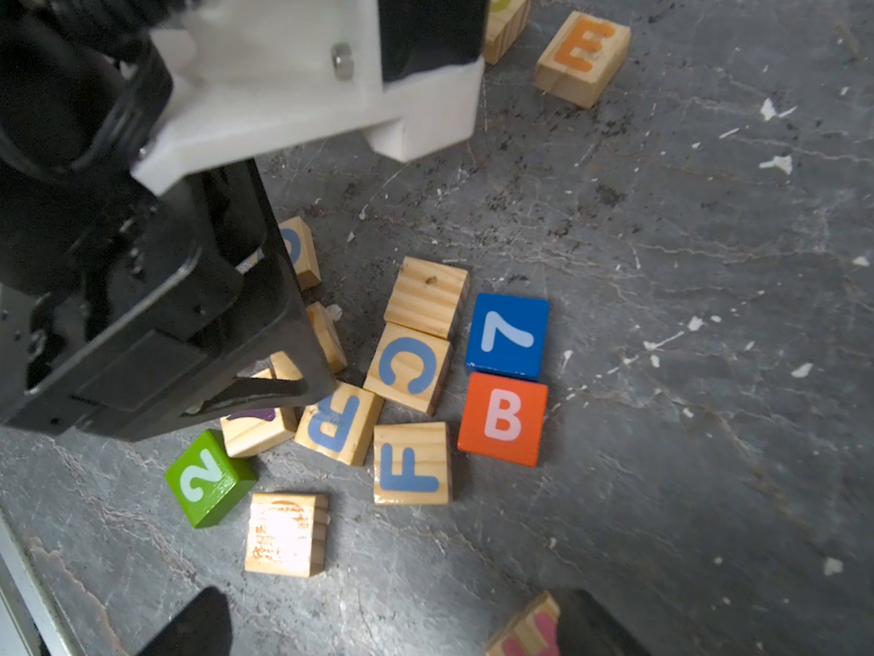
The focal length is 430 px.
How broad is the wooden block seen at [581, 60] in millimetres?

32 mm

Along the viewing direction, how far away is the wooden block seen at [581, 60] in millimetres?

192 mm

